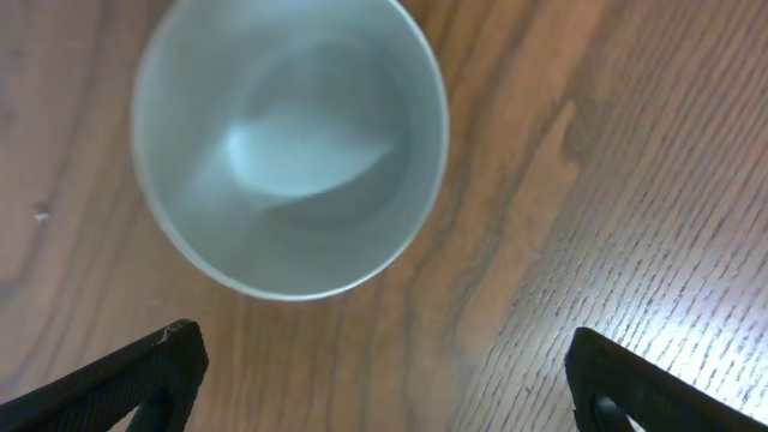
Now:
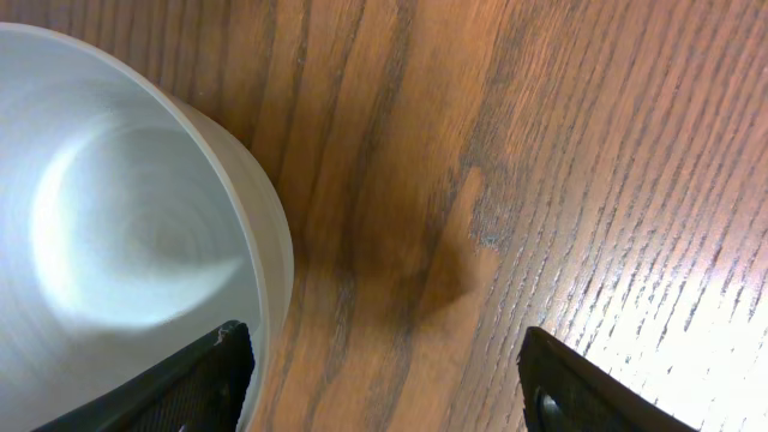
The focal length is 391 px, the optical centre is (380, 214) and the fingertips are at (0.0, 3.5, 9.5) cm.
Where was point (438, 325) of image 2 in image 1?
[525, 216]
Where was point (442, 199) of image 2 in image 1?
[544, 122]
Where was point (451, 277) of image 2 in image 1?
[541, 181]
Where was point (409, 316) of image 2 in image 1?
[504, 207]
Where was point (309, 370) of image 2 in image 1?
[418, 244]
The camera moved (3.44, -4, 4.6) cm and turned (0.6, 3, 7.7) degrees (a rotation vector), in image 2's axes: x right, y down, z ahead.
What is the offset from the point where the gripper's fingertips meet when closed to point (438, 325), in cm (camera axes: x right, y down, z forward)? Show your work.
In image 1: (525, 216)
Lens distortion: small
Corrected for the turn = (525, 216) rotated by (-0.6, -3, -7.7) degrees = (501, 202)
Parallax in y = 202 - 325 = -123 px
Pixels from centre = 202 - 214 = -12 px
Depth = (focal length * move down - pixels from centre * move ahead) / parallax = (391 * (-4) - (-12) * 4.6) / (-123) = (-1564 - (-55.2)) / (-123) = -1508.8 / (-123) = 12.3 cm
Right of the camera = (x - centre x) * depth / focal length = (438 - 380) * 12.3 / 391 = 1.8 cm
Down from the camera = (y - centre y) * depth / focal length = (325 - 214) * 12.3 / 391 = 3.5 cm
Offset = (right, down, depth) - fingertips = (1.8, 3.5, 12.3) - (0.0, 3.5, 9.5) = (1.8, 0.0, 2.8) cm
Between the fingers? no
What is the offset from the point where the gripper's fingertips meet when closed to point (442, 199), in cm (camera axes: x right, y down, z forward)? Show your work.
In image 1: (544, 122)
Lens distortion: small
Corrected for the turn = (544, 122) rotated by (-0.6, -3, -7.7) degrees = (507, 109)
Parallax in y = 109 - 199 = -90 px
Pixels from centre = 109 - 214 = -105 px
Depth = (focal length * move down - pixels from centre * move ahead) / parallax = (391 * (-4) - (-105) * 4.6) / (-90) = (-1564 - (-483)) / (-90) = -1081 / (-90) = 12.0 cm
Right of the camera = (x - centre x) * depth / focal length = (442 - 380) * 12.0 / 391 = 1.9 cm
Down from the camera = (y - centre y) * depth / focal length = (199 - 214) * 12.0 / 391 = -0.5 cm
Offset = (right, down, depth) - fingertips = (1.9, -0.5, 12.0) - (0.0, 3.5, 9.5) = (1.9, -4.0, 2.5) cm
Between the fingers? no
